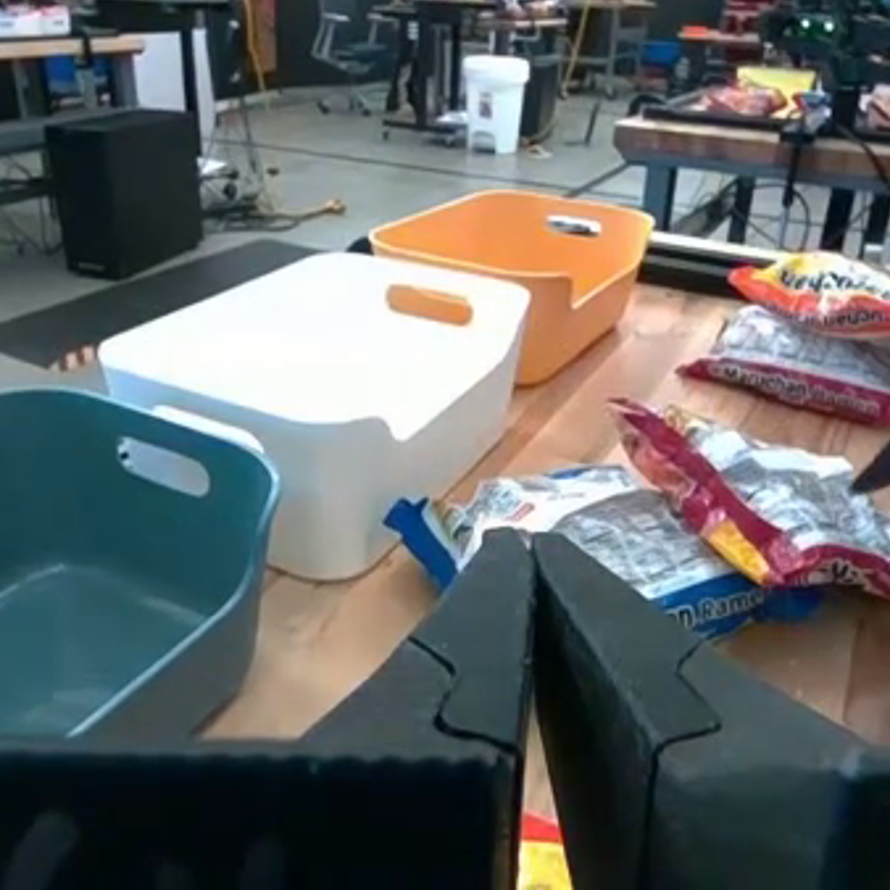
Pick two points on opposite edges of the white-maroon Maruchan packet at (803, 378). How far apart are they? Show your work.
Actual size ≈ 4.5 cm
Endpoints: (796, 403), (816, 335)
Apparent size = √((816 − 796)² + (403 − 335)²) = 71 px
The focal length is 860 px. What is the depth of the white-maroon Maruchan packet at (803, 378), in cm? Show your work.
Distance from the camera = focal length × actual size ÷ apparent size = 860 × 4.5 ÷ 71 = 54.5 cm
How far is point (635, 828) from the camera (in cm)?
6.4
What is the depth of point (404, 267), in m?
0.504
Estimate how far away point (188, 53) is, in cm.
436.1
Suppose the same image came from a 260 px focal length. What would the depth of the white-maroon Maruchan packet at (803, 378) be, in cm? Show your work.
Distance from the camera = focal length × actual size ÷ apparent size = 260 × 4.5 ÷ 71 = 16.5 cm
